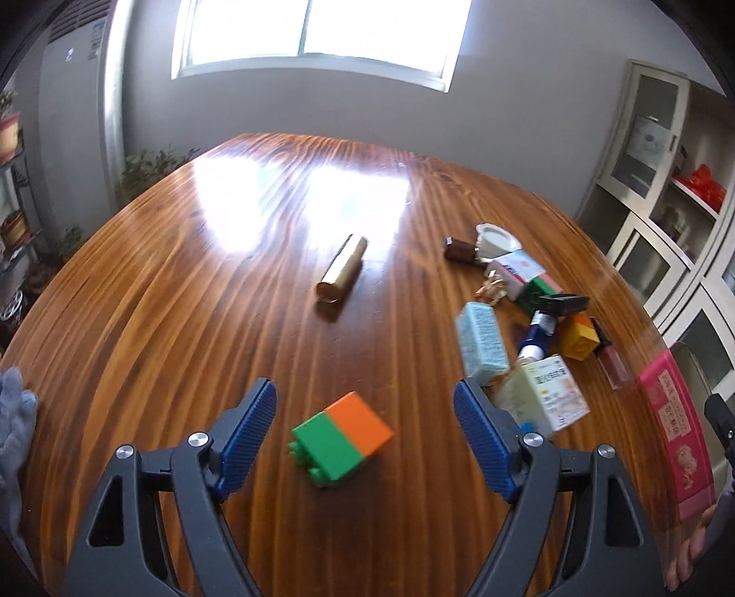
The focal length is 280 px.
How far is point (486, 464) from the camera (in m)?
0.075
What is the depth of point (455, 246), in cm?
29.7
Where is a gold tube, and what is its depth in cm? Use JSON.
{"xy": [340, 274], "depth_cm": 22.3}
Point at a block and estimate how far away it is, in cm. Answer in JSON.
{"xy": [353, 417], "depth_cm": 13.2}
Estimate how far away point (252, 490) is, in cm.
12.0
